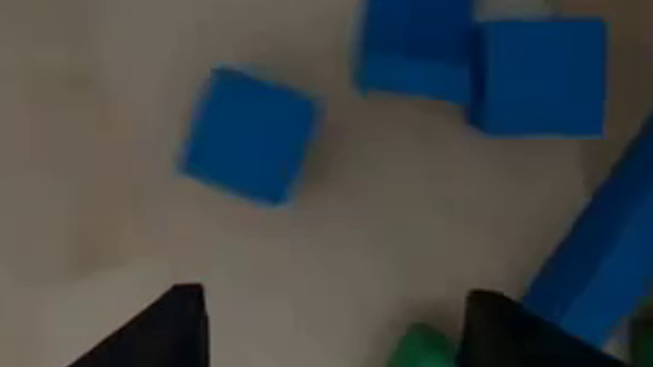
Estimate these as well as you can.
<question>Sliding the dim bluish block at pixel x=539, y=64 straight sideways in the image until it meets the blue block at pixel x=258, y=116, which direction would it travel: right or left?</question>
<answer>left</answer>
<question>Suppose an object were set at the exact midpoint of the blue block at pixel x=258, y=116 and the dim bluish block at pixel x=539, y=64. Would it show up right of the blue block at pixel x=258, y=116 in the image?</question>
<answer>yes</answer>
